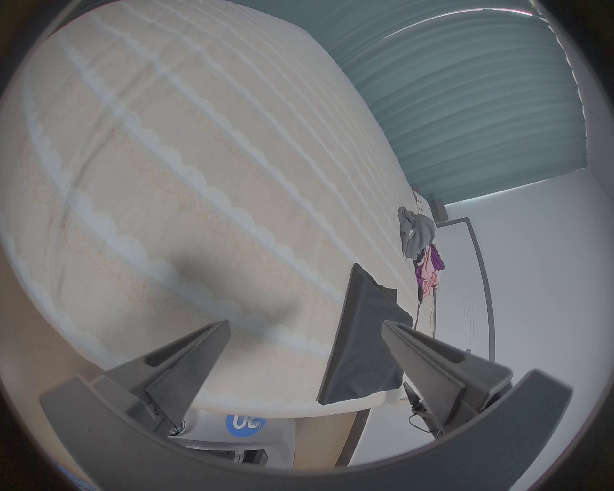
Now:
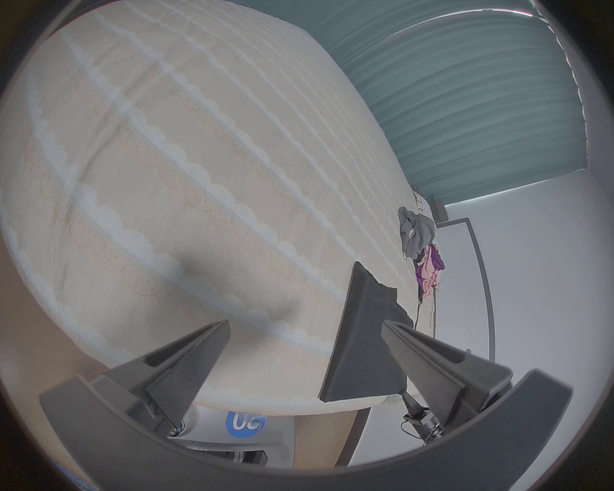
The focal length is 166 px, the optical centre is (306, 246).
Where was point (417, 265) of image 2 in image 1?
[417, 265]
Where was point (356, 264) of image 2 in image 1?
[355, 265]
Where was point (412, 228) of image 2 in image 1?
[411, 228]
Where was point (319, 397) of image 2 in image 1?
[318, 400]
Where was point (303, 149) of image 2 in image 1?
[301, 150]
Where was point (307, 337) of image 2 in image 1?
[305, 340]
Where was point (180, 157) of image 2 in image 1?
[175, 160]
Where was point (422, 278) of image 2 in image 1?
[422, 278]
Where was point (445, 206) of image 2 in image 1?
[445, 206]
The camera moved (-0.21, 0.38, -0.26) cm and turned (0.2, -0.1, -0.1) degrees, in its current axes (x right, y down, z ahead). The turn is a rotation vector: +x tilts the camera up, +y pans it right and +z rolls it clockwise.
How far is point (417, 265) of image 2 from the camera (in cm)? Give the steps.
In image 1: (417, 265)
Lens distortion: too large to triangulate
Depth by eye ~ 69.0 cm
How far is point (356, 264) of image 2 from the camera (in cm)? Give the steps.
In image 1: (355, 265)
Lens distortion: small
Without the rotation = (355, 265) rotated by (-0.2, 0.1, 0.1) degrees = (355, 266)
Disparity in y = 266 - 264 = 2 px, too small to triangulate
Depth by eye ~ 27.4 cm
